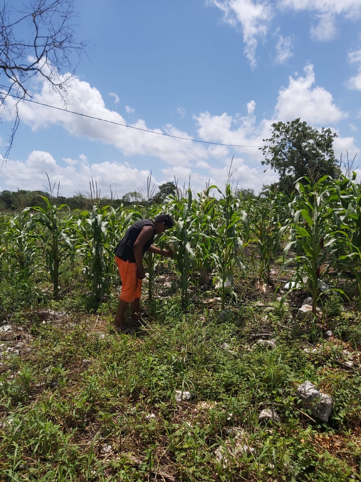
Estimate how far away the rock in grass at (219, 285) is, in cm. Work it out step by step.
Edge pixels: (214, 287), (230, 283)
True size ≈ 26.6 cm
Size in the image = √((230 - 214)² + (287 - 283)²) = 16 px
Focal length ≈ 290 px
Depth = focal length · true size / size in the image = 290 · 26.6 / 16 = 482.1 cm
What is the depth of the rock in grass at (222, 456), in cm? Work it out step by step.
Edge pixels: (223, 446), (223, 468)
True size ≈ 15.2 cm
Size in the image = 468 - 446 = 22 px
Depth = focal length · true size / size in the image = 290 · 15.2 / 22 = 200.4 cm
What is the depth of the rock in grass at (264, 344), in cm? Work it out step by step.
Edge pixels: (256, 343), (276, 344)
True size ≈ 22.2 cm
Size in the image = √((276 - 256)² + (344 - 343)²) = 20 px
Depth = focal length · true size / size in the image = 290 · 22.2 / 20 = 321.9 cm
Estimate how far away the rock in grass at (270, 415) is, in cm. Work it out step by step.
Edge pixels: (258, 416), (278, 416)
True size ≈ 16.2 cm
Size in the image = 278 - 258 = 20 px
Depth = focal length · true size / size in the image = 290 · 16.2 / 20 = 234.9 cm
